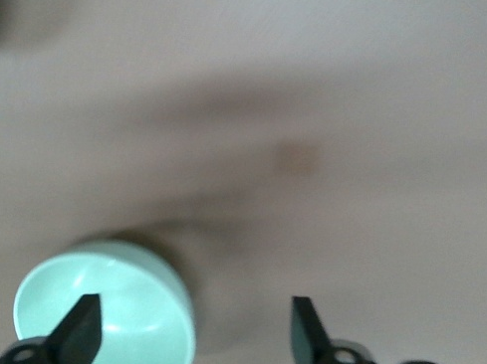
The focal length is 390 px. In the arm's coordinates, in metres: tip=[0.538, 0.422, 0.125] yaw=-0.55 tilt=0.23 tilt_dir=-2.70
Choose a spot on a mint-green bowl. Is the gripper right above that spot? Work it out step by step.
Mint-green bowl: pixel (145, 355)
Spot straight below the gripper: (230, 196)
Offset right in the image ≈ -0.065 m
Offset up in the image ≈ -0.125 m
Image right, in the arm's axes = (cos(yaw), sin(yaw)) = (cos(-0.55), sin(-0.55)) = (0.853, -0.523)
Image up, in the arm's axes = (-sin(yaw), cos(yaw)) = (0.523, 0.853)
Move = offset right × image right + offset up × image up = -0.065 × (0.853, -0.523) + (-0.125) × (0.523, 0.853) = (-0.121, -0.073) m
Target = tip + move = (0.538, 0.422) + (-0.121, -0.073) = (0.417, 0.349) m
Length of the move = √((-0.121)² + (-0.073)²) = 0.141 m
Lined up (within 0.02 m)? 0.141 ≥ 0.02, so no
